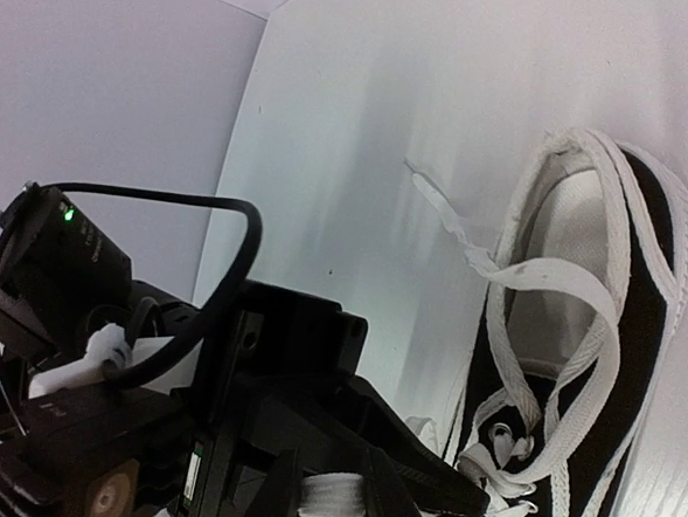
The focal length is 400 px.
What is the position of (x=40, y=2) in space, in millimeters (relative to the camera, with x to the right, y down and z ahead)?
(-436, -372, 381)

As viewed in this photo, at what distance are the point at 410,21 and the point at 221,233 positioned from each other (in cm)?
37.5

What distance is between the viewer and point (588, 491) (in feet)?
0.32

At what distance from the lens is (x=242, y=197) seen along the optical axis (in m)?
0.51

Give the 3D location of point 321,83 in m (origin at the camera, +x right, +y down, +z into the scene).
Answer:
(-0.023, -0.184, 0.396)

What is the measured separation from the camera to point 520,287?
10.3 centimetres

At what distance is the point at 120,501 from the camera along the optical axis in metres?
0.07

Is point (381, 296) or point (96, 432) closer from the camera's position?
point (96, 432)

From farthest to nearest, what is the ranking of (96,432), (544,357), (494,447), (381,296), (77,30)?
(77,30), (381,296), (544,357), (494,447), (96,432)

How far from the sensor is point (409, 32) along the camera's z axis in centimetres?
29.6

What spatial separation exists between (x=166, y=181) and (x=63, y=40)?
10.88 inches

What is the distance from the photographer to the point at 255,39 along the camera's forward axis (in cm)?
59.8

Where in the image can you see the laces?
(554, 287)

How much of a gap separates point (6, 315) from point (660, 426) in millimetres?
285

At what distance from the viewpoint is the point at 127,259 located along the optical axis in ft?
0.54

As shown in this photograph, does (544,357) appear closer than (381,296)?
Yes

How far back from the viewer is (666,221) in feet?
0.33

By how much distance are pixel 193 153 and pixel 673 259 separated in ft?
1.97
